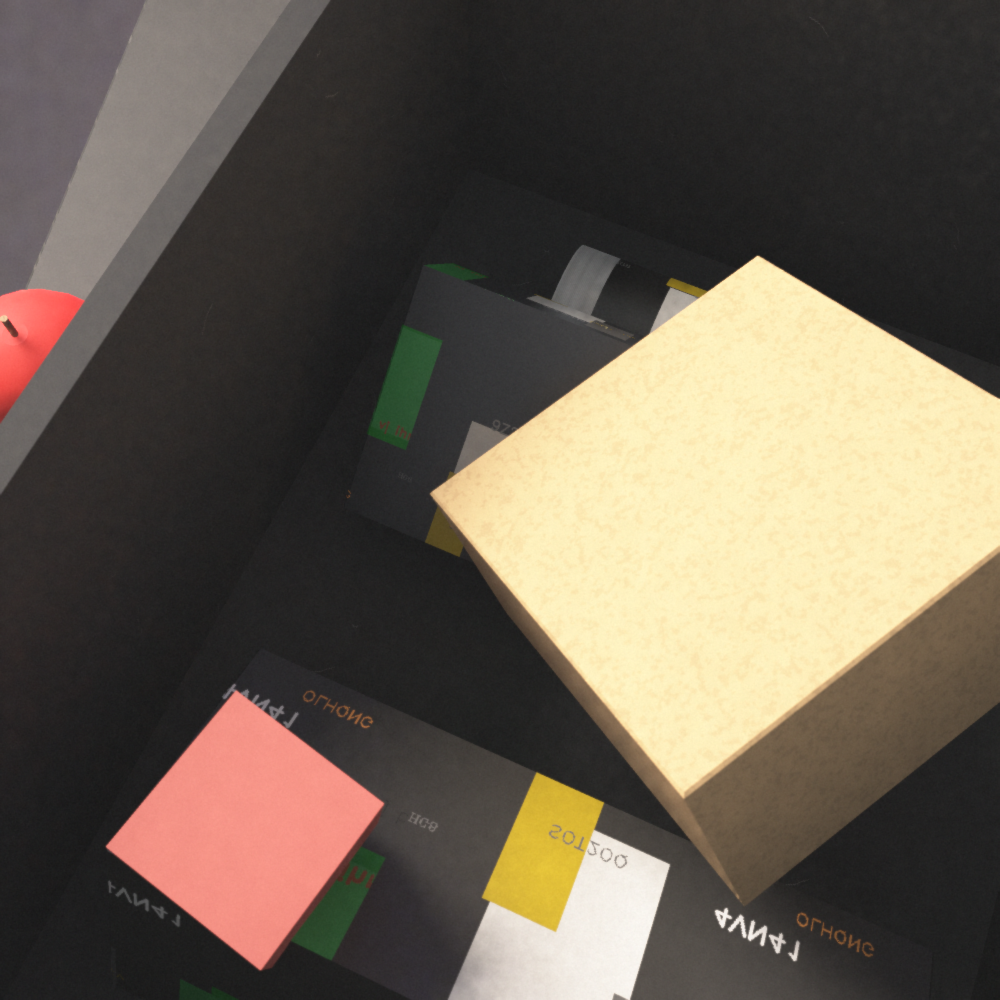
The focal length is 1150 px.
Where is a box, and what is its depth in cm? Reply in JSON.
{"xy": [756, 562], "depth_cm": 26.0}
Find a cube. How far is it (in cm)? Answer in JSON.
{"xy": [248, 830], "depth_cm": 25.0}
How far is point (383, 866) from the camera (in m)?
0.296
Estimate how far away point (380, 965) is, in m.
0.277
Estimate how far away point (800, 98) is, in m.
0.380
